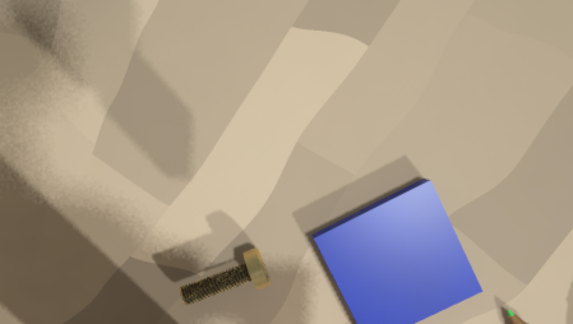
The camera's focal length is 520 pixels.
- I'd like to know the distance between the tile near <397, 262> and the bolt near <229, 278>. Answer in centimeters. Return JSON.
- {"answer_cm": 6.4}
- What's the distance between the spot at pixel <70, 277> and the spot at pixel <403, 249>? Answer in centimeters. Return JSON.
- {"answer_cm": 13.0}
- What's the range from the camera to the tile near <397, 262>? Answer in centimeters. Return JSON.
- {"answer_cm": 20.0}
